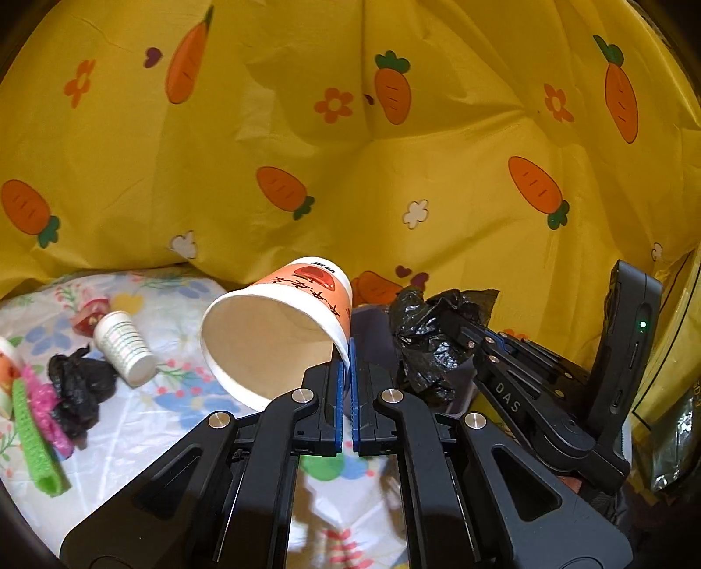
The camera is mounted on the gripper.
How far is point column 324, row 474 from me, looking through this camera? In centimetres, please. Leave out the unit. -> 23
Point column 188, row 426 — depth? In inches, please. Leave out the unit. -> 9
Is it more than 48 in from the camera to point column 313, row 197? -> no
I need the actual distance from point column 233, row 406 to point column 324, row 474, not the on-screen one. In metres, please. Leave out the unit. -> 0.13
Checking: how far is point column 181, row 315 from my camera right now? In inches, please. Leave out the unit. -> 14
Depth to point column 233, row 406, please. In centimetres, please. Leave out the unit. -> 27
